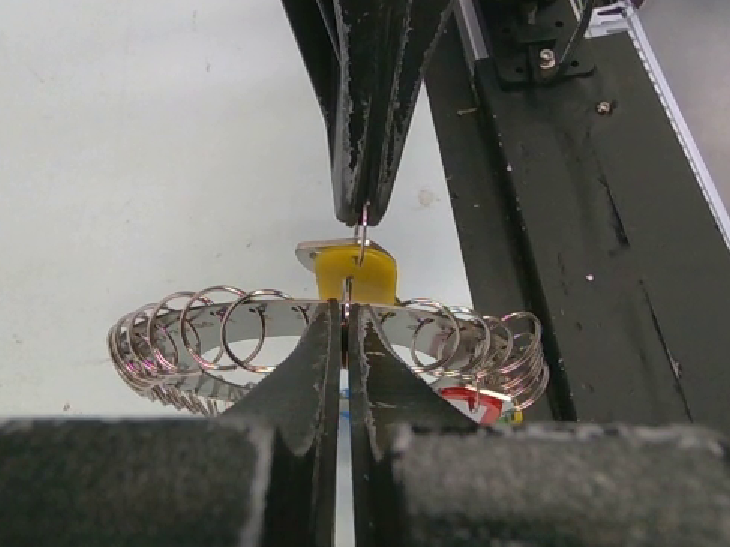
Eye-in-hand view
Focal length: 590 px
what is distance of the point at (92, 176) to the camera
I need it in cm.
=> 41.7
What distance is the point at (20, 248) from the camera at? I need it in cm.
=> 39.7
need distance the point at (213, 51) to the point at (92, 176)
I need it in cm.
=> 13.9
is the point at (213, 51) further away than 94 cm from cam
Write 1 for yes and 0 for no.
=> 0
